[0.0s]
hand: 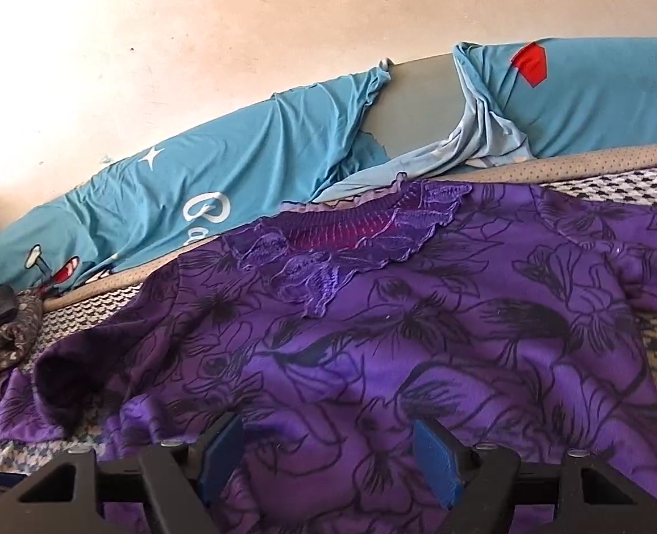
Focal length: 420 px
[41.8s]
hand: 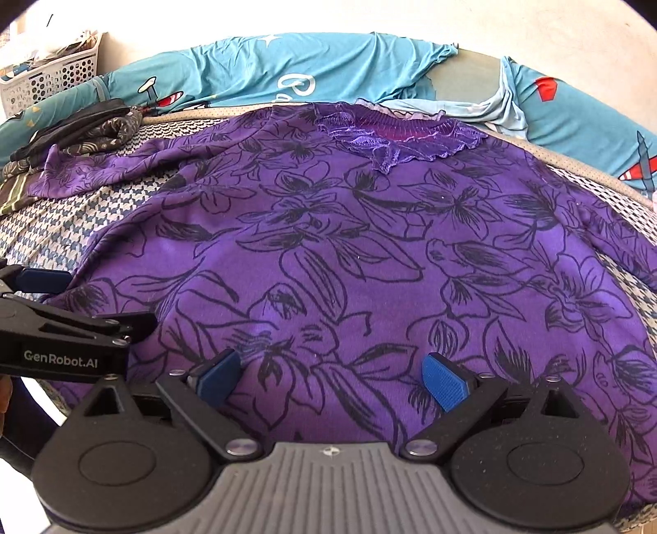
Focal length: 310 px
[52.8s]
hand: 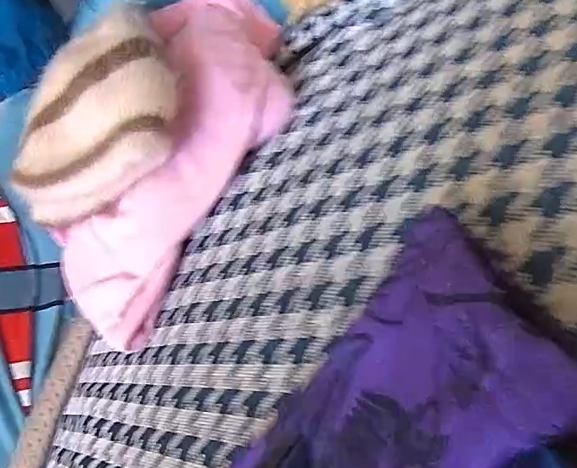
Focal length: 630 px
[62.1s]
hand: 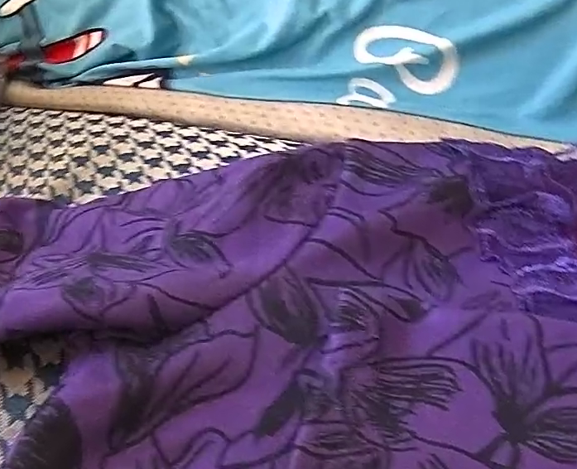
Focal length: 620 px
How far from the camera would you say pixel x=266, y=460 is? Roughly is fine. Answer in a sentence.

Seen from the camera, pixel x=266, y=460 lies at a depth of 0.21 m.

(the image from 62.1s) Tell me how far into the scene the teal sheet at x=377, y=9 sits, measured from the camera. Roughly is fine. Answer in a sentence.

The teal sheet at x=377, y=9 appears at a camera distance of 0.42 m.

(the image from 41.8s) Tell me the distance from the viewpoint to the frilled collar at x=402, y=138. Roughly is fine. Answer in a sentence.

The distance between the lens and the frilled collar at x=402, y=138 is 0.38 m.

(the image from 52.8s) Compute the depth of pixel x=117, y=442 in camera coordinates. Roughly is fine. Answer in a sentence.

By my estimate, pixel x=117, y=442 is 0.35 m from the camera.

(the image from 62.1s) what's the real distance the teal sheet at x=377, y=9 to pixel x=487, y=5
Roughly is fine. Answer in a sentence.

The Euclidean distance from the teal sheet at x=377, y=9 to pixel x=487, y=5 measures 0.08 m.

